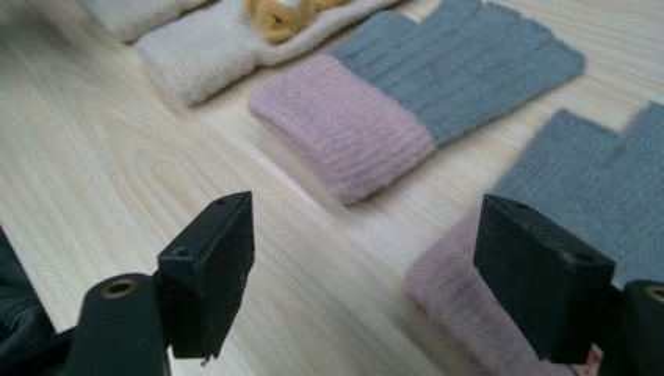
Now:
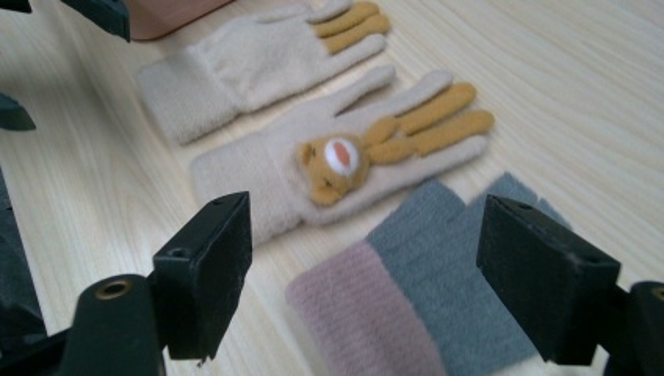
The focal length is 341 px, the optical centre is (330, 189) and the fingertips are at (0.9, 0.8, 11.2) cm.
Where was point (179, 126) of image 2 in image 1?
[121, 17]
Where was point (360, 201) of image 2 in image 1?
[314, 33]
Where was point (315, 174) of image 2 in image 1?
[263, 14]
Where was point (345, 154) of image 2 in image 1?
out of view
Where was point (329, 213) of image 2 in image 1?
[284, 48]
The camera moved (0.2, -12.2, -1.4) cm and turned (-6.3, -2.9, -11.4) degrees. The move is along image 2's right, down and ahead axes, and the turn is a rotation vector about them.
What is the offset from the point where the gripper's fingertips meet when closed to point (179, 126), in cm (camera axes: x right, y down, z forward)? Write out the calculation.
In image 1: (121, 17)
Lens distortion: small
With the camera's turn undone = (121, 17) rotated by (6.3, 2.9, 11.4) degrees = (173, -66)
Disparity in y = -66 - 126 = -192 px
Pixels from centre = -66 - 189 = -255 px
Depth = (focal length * move down - pixels from centre * move ahead) / disparity = (341 * (-12.2) - (-255) * (-1.4)) / (-192) = (-4160.2 - 357) / (-192) = -4517.2 / (-192) = 23.5 cm
Right of the camera = (x - centre x) * depth / focal length = (179 - 330) * 23.5 / 341 = -10.4 cm
Down from the camera = (y - centre y) * depth / focal length = (126 - 189) * 23.5 / 341 = -4.3 cm
Offset = (right, down, depth) - fingertips = (-10.4, -4.3, 23.5) - (0.9, 0.8, 11.2) = (-11.3, -5.1, 12.3) cm
Would closing now pinch that exact spot? no
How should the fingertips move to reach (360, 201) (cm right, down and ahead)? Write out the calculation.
In image 1: (314, 33)
Lens distortion: small
With the camera's turn undone = (314, 33) rotated by (6.3, 2.9, 11.4) degrees = (368, -13)
Disparity in y = -13 - 201 = -214 px
Pixels from centre = -13 - 189 = -202 px
Depth = (focal length * move down - pixels from centre * move ahead) / disparity = (341 * (-12.2) - (-202) * (-1.4)) / (-214) = (-4160.2 - 282.8) / (-214) = -4443 / (-214) = 20.8 cm
Right of the camera = (x - centre x) * depth / focal length = (360 - 330) * 20.8 / 341 = 1.8 cm
Down from the camera = (y - centre y) * depth / focal length = (201 - 189) * 20.8 / 341 = 0.7 cm
Offset = (right, down, depth) - fingertips = (1.8, 0.7, 20.8) - (0.9, 0.8, 11.2) = (0.9, -0.1, 9.6) cm
Would closing now pinch that exact spot? no
